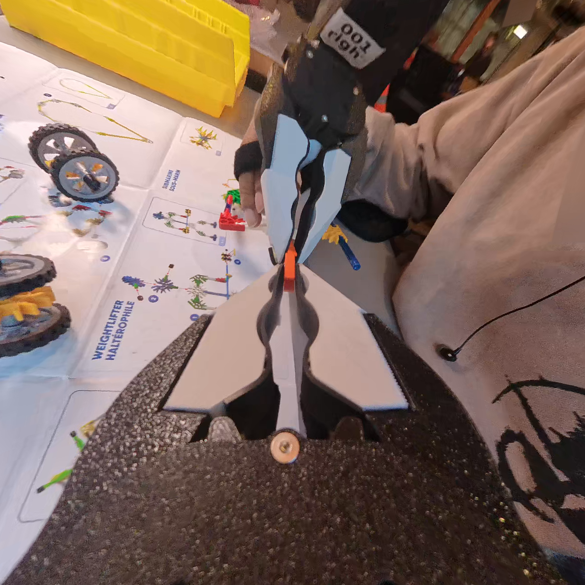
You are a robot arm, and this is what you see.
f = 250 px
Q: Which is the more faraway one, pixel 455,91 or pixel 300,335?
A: Pixel 455,91.
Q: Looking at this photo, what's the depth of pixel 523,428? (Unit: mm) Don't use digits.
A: One hundred eighty-five millimetres.
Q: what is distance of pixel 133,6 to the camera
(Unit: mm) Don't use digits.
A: Two hundred ninety-three millimetres.
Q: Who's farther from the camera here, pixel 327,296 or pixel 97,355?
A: Pixel 97,355.
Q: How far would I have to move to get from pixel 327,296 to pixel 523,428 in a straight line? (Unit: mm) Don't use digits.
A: Two hundred four millimetres.
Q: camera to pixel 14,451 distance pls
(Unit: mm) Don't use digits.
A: One hundred sixteen millimetres.
